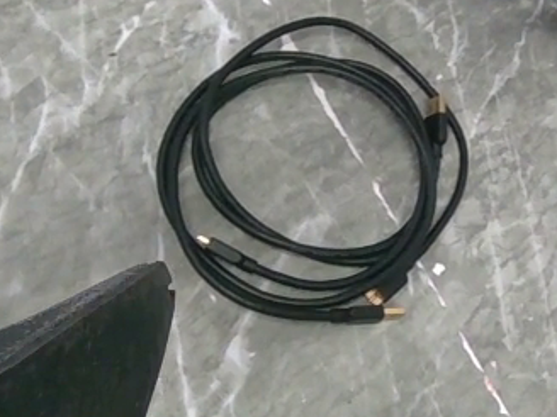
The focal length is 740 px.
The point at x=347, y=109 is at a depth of 44.2 cm.
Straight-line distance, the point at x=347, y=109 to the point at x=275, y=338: 14.6 cm.
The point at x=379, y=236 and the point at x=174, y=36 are 16.8 cm apart.
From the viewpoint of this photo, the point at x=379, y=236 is 41.2 cm away.
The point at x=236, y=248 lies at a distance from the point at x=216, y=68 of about 11.3 cm.
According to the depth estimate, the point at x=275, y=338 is 38.3 cm from the camera.
